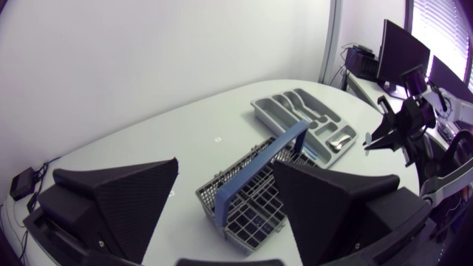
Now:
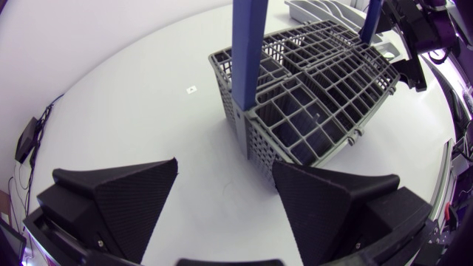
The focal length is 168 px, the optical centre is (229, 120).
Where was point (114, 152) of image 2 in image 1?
hidden
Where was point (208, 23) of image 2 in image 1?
[186, 123]
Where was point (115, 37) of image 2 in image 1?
[108, 121]
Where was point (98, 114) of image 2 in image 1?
hidden
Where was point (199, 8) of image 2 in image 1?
[179, 102]
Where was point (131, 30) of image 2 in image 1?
[121, 117]
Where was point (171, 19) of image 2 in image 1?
[155, 111]
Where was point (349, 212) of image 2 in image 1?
on the gripper
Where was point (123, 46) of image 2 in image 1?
[114, 129]
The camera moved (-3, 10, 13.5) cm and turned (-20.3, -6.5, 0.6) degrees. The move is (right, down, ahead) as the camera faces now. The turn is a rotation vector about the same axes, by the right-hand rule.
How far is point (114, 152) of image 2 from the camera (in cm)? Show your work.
Same point in image 1: hidden, so can't triangulate
Estimated depth ≈ 25.4 cm
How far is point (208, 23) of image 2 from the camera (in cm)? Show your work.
Same point in image 1: (186, 123)
Lens distortion: too large to triangulate
Estimated depth ≈ 46.2 cm
